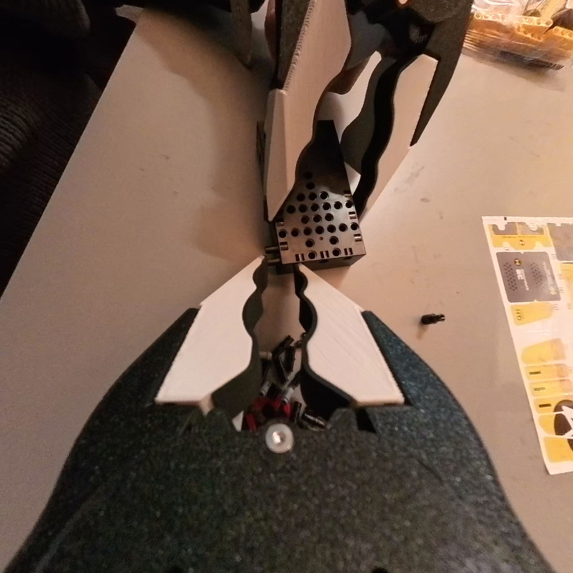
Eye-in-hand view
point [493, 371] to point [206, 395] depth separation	11.1 cm
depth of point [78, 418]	13.5 cm
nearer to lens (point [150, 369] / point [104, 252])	point [150, 369]
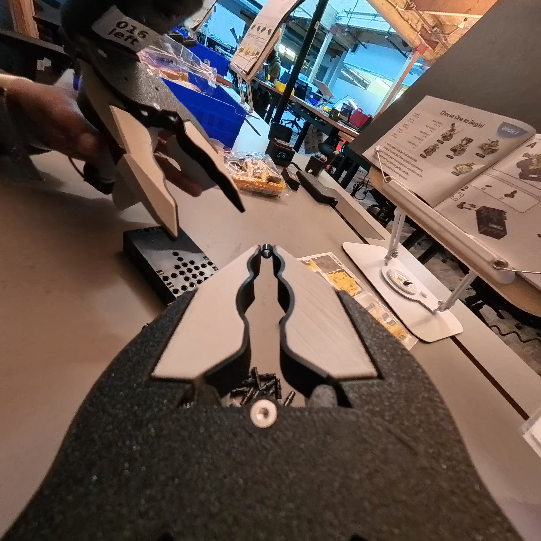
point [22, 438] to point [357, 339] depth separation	4.5 cm
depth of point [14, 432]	12.1 cm
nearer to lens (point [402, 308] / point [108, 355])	point [108, 355]
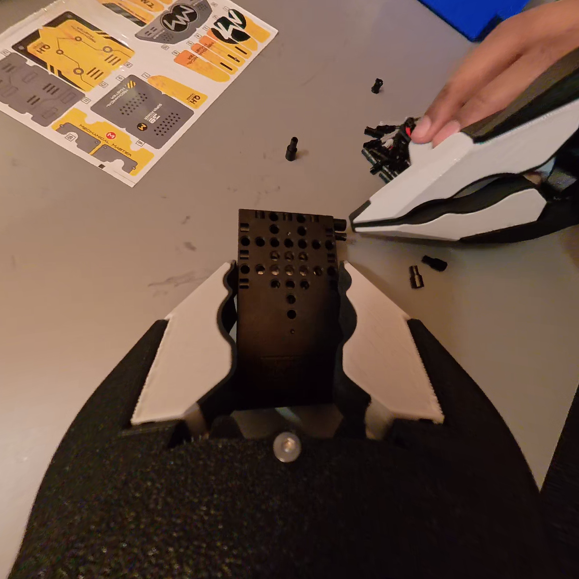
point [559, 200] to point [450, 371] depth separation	6.2 cm
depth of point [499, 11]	24.0 cm
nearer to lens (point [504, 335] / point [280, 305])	point [280, 305]
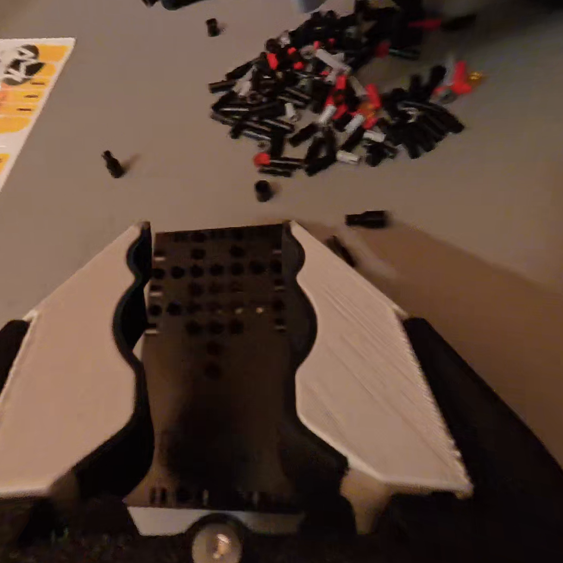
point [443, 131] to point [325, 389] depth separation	13.9 cm
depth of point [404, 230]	20.4 cm
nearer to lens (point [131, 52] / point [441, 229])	point [441, 229]
